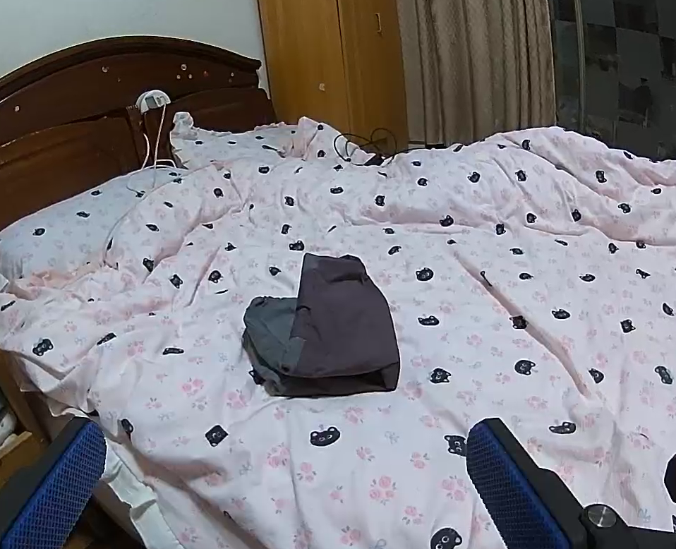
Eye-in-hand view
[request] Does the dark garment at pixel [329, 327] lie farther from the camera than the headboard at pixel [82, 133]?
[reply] No.
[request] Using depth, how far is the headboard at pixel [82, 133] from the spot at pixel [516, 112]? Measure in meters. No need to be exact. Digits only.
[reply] 1.93
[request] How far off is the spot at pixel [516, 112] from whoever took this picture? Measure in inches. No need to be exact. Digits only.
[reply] 77
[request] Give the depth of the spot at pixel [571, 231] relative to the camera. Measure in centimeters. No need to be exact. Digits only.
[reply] 89
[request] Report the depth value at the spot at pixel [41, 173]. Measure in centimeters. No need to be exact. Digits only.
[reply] 99
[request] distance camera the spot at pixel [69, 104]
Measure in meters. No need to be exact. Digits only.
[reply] 1.08
